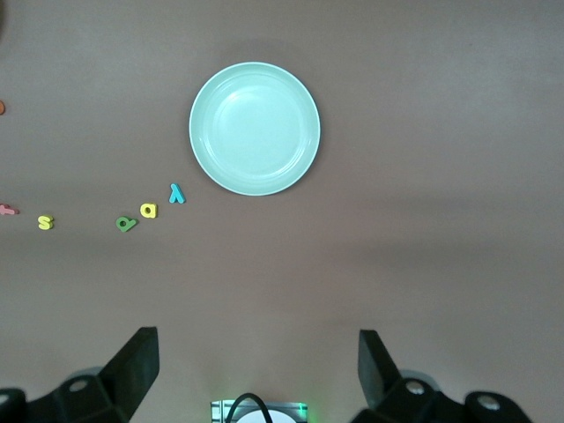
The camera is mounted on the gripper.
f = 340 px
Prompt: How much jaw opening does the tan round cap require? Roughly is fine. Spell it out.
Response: not visible

Prompt: Find the green plate and give the pixel.
Response: column 255, row 129

